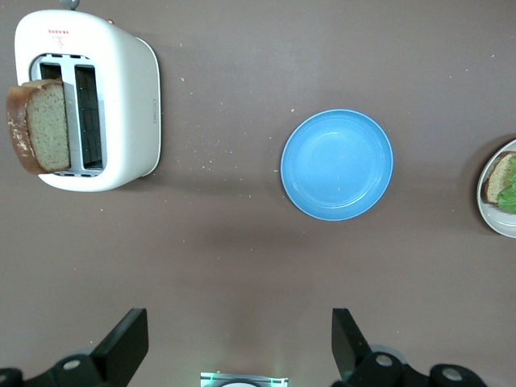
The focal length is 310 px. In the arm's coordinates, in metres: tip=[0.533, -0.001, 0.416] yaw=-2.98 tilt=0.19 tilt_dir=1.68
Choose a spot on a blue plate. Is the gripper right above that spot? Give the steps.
Blue plate: pixel (337, 161)
Where the gripper would land: (256, 166)
Gap right in the image ≈ 0.145 m
Gap up in the image ≈ 0.007 m
Image right, in the arm's axes = (cos(yaw), sin(yaw)) = (cos(-2.98), sin(-2.98)) = (-0.987, -0.161)
Image up, in the arm's axes = (-sin(yaw), cos(yaw)) = (0.161, -0.987)
Move = gap right × image right + gap up × image up = 0.145 × (-0.987, -0.161) + 0.007 × (0.161, -0.987) = (-0.142, -0.030) m
Goal = tip + move = (0.533, -0.001) + (-0.142, -0.030) = (0.391, -0.031) m
Length of the move = √((-0.142)² + (-0.030)²) = 0.145 m
Lined up (within 0.02 m)? 0.145 ≥ 0.02, so no
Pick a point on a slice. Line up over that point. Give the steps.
Slice: pixel (36, 109)
Where the gripper would land: (256, 166)
Gap right in the image ≈ -0.234 m
Gap up in the image ≈ 0.109 m
Image right, in the arm's axes = (cos(yaw), sin(yaw)) = (cos(-2.98), sin(-2.98)) = (-0.987, -0.161)
Image up, in the arm's axes = (-sin(yaw), cos(yaw)) = (0.161, -0.987)
Move = gap right × image right + gap up × image up = -0.234 × (-0.987, -0.161) + 0.109 × (0.161, -0.987) = (0.249, -0.070) m
Goal = tip + move = (0.533, -0.001) + (0.249, -0.070) = (0.782, -0.071) m
Length of the move = √(0.249² + (-0.070)²) = 0.259 m
Lined up before the move (within 0.02 m)? 0.259 ≥ 0.02, so no
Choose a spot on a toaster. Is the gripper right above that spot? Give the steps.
Toaster: pixel (108, 68)
Where the gripper would land: (256, 166)
Gap right in the image ≈ -0.174 m
Gap up in the image ≈ 0.154 m
Image right, in the arm's axes = (cos(yaw), sin(yaw)) = (cos(-2.98), sin(-2.98)) = (-0.987, -0.161)
Image up, in the arm's axes = (-sin(yaw), cos(yaw)) = (0.161, -0.987)
Move = gap right × image right + gap up × image up = -0.174 × (-0.987, -0.161) + 0.154 × (0.161, -0.987) = (0.197, -0.124) m
Goal = tip + move = (0.533, -0.001) + (0.197, -0.124) = (0.730, -0.125) m
Length of the move = √(0.197² + (-0.124)²) = 0.233 m
Lined up (within 0.02 m)? 0.233 ≥ 0.02, so no
